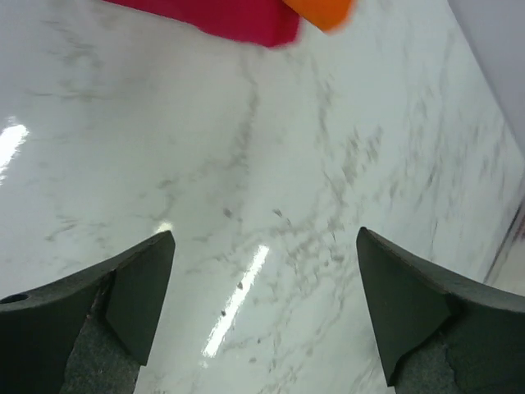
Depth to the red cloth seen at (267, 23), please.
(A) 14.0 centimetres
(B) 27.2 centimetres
B
